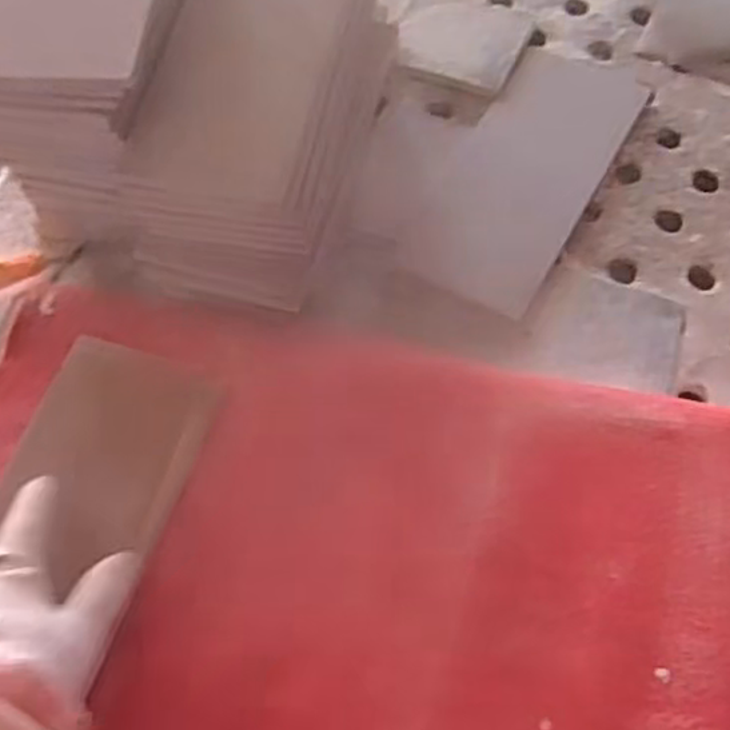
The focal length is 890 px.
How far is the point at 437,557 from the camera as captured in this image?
577mm

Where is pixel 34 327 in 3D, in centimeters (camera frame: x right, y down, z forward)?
(-25.0, -2.8, 69.4)

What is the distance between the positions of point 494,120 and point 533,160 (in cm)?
5.5

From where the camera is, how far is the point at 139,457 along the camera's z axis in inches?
24.93

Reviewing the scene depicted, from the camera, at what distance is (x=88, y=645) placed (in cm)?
53.9

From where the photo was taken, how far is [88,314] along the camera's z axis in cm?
70.1

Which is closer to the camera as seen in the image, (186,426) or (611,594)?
(611,594)

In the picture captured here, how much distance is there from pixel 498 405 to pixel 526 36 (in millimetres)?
409

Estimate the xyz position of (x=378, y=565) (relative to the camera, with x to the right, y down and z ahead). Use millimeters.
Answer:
(10, 129, 575)

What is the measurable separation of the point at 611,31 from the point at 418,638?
1.966 ft

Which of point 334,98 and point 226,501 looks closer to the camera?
point 226,501

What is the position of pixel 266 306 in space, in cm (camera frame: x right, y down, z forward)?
(-7.1, -4.3, 66.2)

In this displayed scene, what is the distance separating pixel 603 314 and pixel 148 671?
1.391 ft

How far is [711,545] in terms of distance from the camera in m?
0.566

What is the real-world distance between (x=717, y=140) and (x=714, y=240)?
0.342 ft

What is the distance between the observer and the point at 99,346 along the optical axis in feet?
2.238

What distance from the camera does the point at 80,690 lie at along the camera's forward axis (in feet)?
1.728

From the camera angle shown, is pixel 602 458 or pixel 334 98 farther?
pixel 334 98

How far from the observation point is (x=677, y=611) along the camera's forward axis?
1.818ft

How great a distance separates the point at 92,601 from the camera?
0.549 metres

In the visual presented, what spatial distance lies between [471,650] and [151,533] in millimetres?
222
